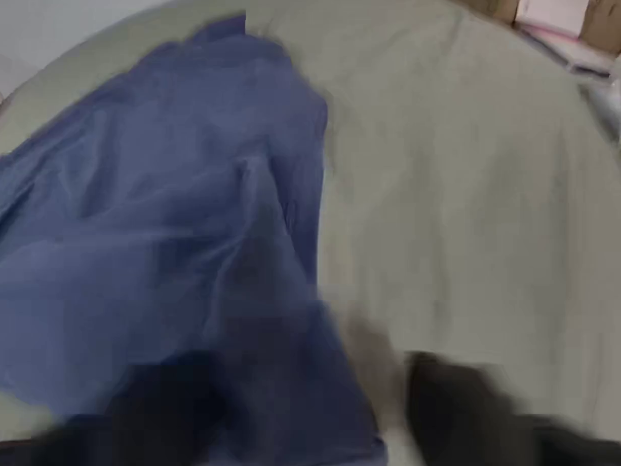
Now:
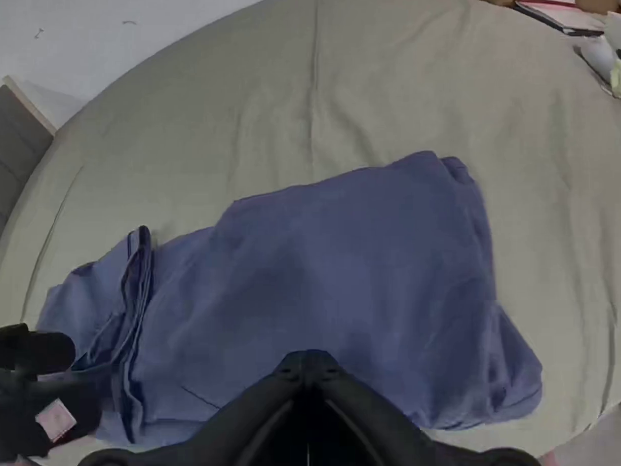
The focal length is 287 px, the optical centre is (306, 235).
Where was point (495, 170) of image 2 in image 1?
[461, 265]
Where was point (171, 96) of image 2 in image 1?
[98, 81]
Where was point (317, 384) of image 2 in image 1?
moved
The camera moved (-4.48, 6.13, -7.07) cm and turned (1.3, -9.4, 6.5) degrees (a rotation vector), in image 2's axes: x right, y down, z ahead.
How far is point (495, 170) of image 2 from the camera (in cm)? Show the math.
Same point in image 1: (461, 265)
Lens distortion: too large to triangulate
Depth ≈ 19.8 cm
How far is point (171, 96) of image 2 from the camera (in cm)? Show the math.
Same point in image 1: (98, 81)
Lens distortion: too large to triangulate
Depth ≈ 47.0 cm
